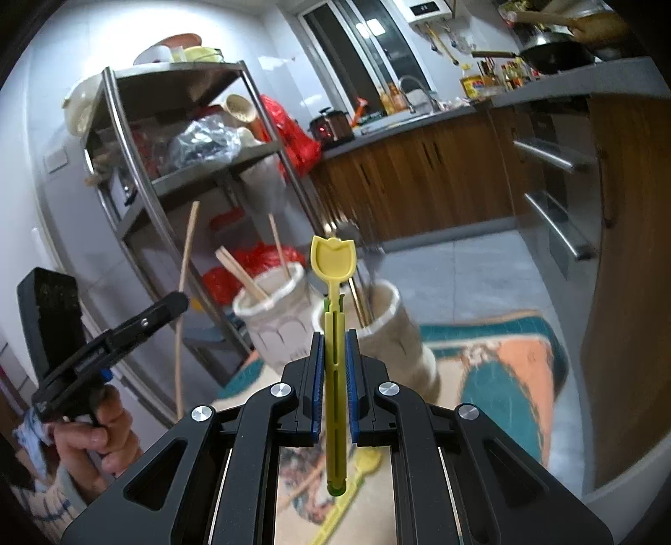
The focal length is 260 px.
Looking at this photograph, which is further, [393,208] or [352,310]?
[393,208]

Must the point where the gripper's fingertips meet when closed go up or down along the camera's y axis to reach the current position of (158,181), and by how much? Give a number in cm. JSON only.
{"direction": "up", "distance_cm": 24.8}

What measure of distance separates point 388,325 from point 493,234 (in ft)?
5.072

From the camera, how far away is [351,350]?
0.103m

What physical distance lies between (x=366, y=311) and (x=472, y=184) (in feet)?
4.618

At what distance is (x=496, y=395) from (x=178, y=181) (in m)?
0.690

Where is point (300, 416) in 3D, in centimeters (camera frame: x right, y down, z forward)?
(-1.1, 4.2, 7.0)

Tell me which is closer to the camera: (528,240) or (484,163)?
(528,240)

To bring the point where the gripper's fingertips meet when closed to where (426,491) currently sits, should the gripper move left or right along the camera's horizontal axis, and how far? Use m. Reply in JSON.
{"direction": "right", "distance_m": 0.019}

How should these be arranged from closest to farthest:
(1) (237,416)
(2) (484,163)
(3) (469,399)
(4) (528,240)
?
1. (1) (237,416)
2. (3) (469,399)
3. (4) (528,240)
4. (2) (484,163)

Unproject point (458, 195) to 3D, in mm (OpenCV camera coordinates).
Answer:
(721, -479, 1351)

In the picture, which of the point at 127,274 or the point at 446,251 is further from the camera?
the point at 446,251

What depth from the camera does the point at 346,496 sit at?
166 mm

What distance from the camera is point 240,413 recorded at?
0.067 m

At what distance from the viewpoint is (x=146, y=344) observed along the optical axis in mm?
670

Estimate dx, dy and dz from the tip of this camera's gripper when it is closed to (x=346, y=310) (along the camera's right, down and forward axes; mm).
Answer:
(9, -4, 123)

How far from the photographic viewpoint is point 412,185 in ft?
4.679

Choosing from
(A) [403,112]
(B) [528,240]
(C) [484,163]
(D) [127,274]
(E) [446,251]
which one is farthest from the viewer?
(A) [403,112]

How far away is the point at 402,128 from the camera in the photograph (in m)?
1.238

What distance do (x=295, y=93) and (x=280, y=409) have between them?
2.162 metres

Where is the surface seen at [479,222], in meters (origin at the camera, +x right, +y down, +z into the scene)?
(0.881, -0.336, 1.387)

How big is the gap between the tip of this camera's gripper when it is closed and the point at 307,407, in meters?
0.057

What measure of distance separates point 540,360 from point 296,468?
0.278 meters

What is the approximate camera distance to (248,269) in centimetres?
73.5

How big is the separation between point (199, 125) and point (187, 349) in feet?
2.436

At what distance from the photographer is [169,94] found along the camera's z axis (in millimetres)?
583

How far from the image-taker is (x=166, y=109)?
2.316 feet
